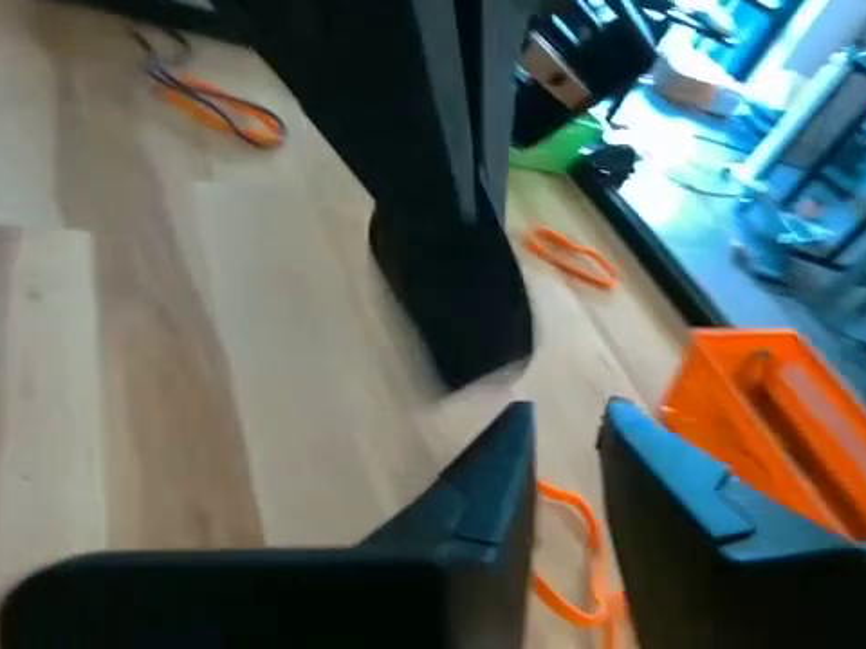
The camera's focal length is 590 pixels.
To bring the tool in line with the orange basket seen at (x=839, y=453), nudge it right.
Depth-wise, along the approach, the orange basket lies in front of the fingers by 8.2 inches.
